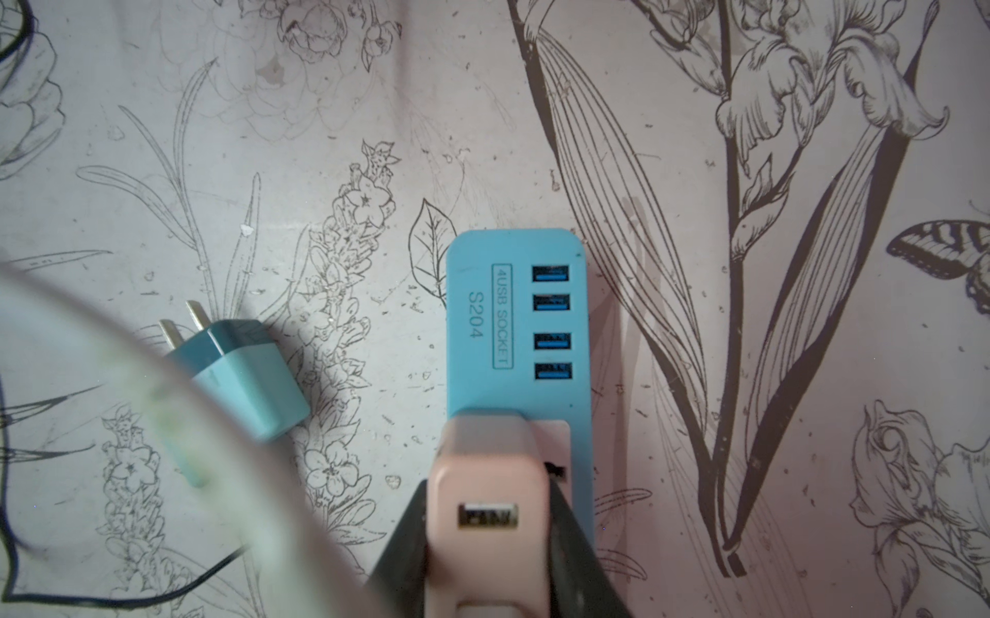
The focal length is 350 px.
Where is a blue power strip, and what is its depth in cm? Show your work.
Location: (517, 273)
Opposite edges: (448, 389), (590, 385)
Size in pixels = sqrt((590 - 448)^2 + (389 - 385)^2) = 142 px
Actual size: about 4.8 cm
Depth = focal length * actual size / size in pixels = 350 * 4.8 / 142 = 11.8 cm
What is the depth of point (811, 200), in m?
0.151
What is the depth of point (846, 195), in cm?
15.1
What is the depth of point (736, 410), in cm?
14.6
